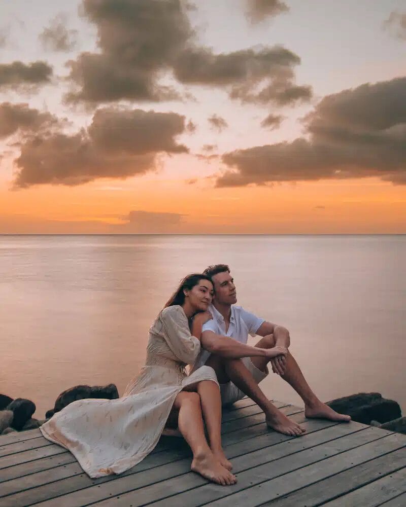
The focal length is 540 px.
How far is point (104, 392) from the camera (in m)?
6.90
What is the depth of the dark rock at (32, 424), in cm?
681.2
